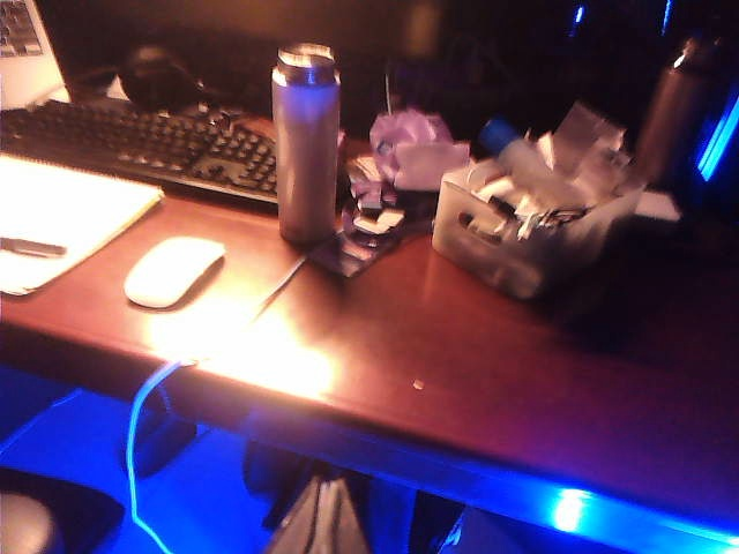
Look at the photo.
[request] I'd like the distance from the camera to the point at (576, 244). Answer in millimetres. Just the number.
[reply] 550
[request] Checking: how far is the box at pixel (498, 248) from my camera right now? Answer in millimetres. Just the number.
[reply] 540
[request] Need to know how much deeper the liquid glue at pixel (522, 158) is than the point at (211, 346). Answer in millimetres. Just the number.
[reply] 144
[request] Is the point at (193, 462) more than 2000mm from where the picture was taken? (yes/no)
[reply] no
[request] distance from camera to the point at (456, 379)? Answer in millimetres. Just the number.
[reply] 447
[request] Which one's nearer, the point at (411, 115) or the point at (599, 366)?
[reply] point at (599, 366)
